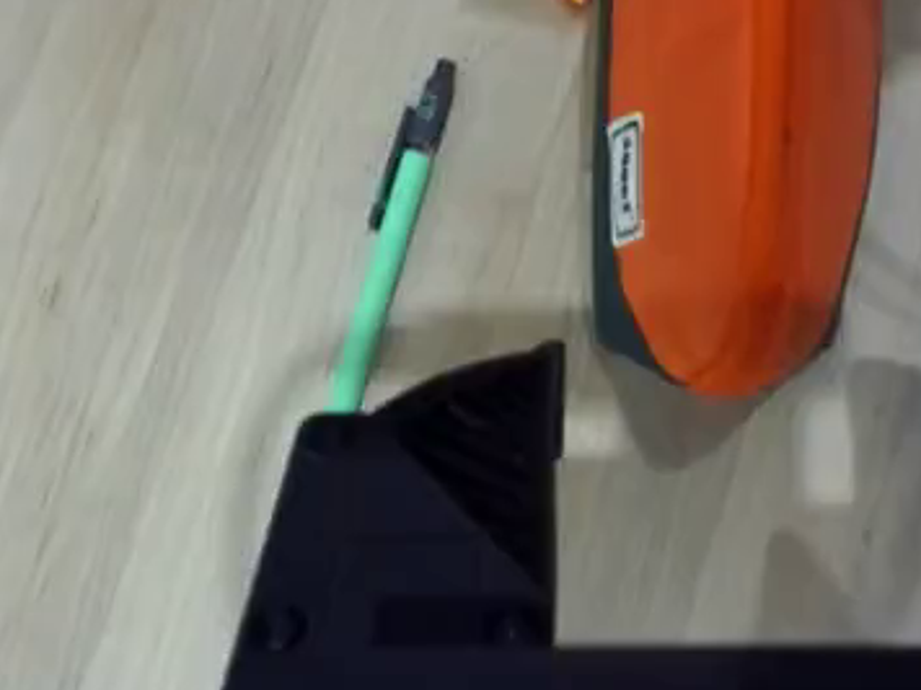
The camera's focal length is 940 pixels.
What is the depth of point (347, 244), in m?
0.32
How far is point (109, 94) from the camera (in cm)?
32.9
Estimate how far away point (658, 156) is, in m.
0.26
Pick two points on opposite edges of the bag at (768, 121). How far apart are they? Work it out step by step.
Actual size: about 8.1 cm
Edge pixels: (599, 120), (876, 123)
Size in pixels = sqrt((876 - 599)^2 + (123 - 120)^2) = 277 px
